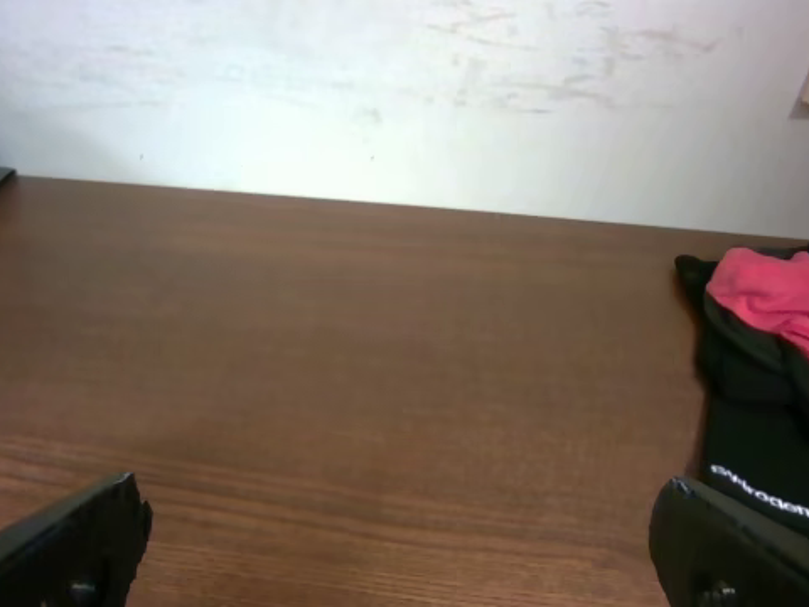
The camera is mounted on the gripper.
Is the black garment near column 791, row 461 found on the right side of the jaws from the camera's view?
=> yes
Along the approach direction, how far is the black garment near column 791, row 461 past the fingertips?
=> approximately 0.181 m
